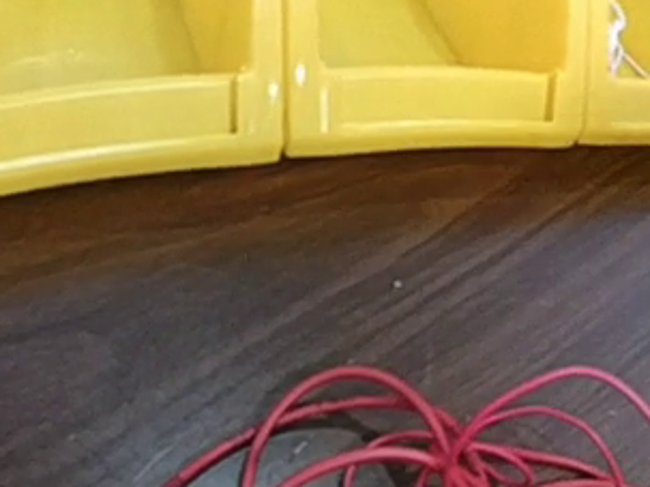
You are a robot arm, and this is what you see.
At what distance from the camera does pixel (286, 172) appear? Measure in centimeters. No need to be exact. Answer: 26 cm
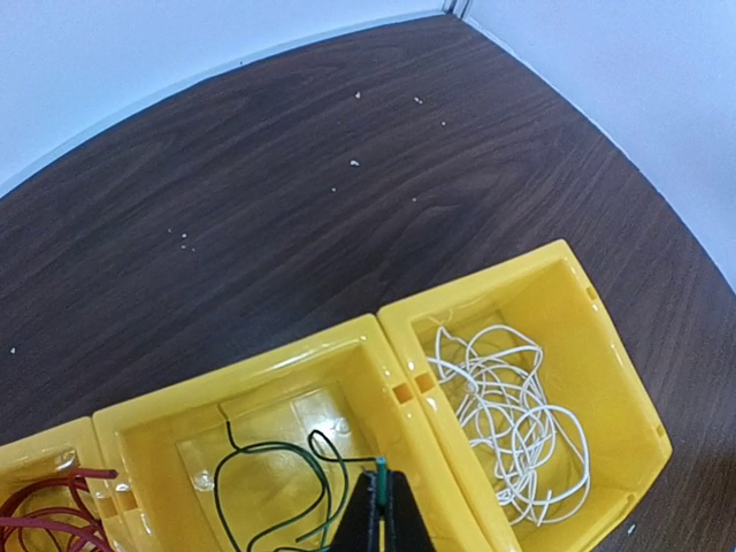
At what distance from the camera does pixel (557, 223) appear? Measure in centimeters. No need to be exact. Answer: 31 cm
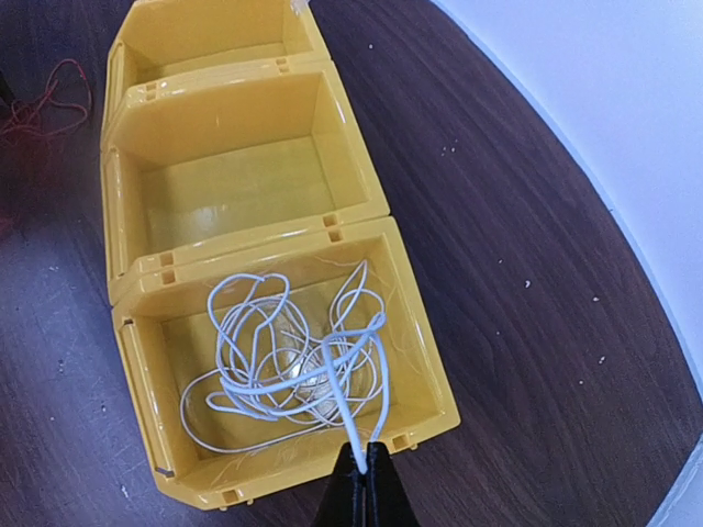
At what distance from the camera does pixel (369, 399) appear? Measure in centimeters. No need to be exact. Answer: 24 cm
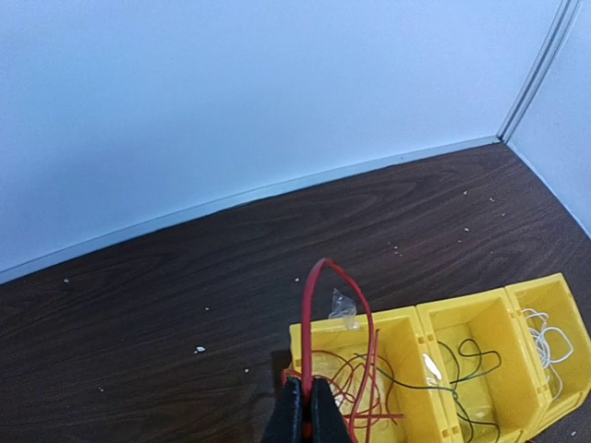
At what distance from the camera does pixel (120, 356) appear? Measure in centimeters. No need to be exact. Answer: 29 cm
